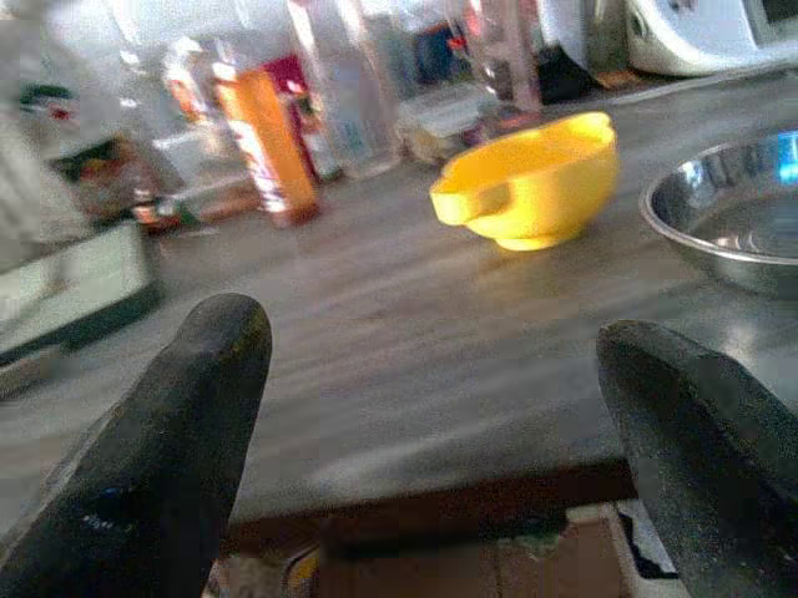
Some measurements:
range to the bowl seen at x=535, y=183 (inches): 10.2
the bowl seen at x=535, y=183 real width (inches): 4.0
